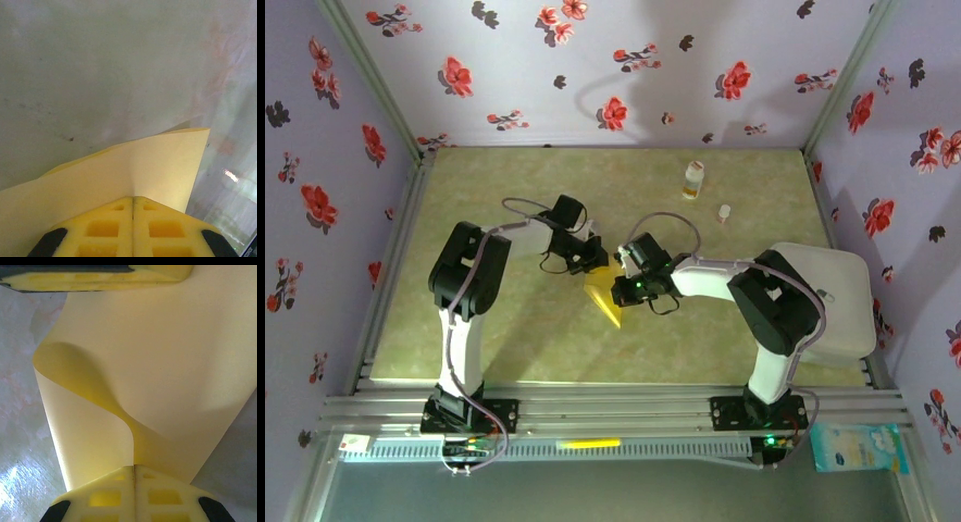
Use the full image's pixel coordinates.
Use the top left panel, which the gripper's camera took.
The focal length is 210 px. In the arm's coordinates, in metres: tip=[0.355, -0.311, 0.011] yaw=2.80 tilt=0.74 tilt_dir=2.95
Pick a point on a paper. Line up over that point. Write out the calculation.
Paper: at (130, 171)
Where the gripper would land: (132, 194)
Gap right in the picture ≈ -0.003 m
Gap up in the picture ≈ 0.016 m
Picture right, in the arm's axes = (cos(yaw), sin(yaw)) = (cos(2.80), sin(2.80)) = (-0.942, 0.335)
Picture up, in the arm's axes = (-sin(yaw), cos(yaw)) = (-0.335, -0.942)
Move = gap right * picture right + gap up * picture up = -0.003 * (-0.942, 0.335) + 0.016 * (-0.335, -0.942) = (-0.003, -0.016) m
New position = tip + move = (0.355, -0.311) + (-0.003, -0.016) = (0.352, -0.327) m
Distance to move = sqrt((-0.003)^2 + (-0.016)^2) = 0.016 m
Lined up already (within 0.02 m)? 0.016 < 0.02, so yes
